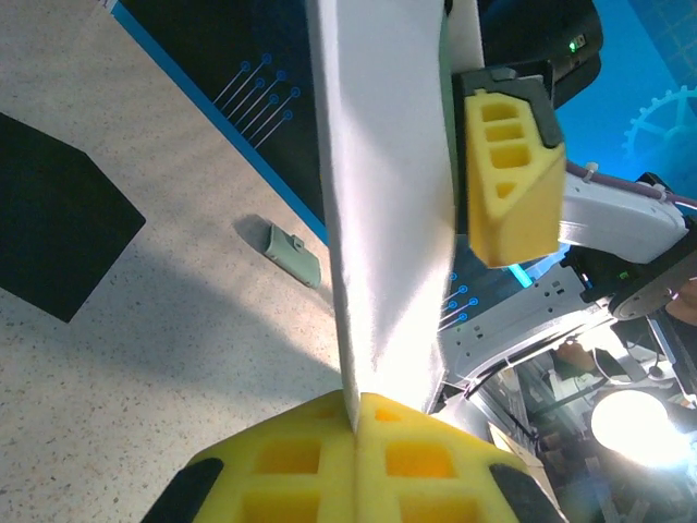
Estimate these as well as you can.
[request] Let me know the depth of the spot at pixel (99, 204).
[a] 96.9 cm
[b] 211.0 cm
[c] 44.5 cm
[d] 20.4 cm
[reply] c
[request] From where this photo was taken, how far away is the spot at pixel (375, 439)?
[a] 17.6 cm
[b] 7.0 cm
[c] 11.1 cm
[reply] b
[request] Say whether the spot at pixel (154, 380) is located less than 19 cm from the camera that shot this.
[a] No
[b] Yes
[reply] a
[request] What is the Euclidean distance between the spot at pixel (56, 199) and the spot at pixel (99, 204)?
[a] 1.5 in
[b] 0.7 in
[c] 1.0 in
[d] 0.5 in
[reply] a
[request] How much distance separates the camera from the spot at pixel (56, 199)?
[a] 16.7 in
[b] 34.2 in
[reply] a
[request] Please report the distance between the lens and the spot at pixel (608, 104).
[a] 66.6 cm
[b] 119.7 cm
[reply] a
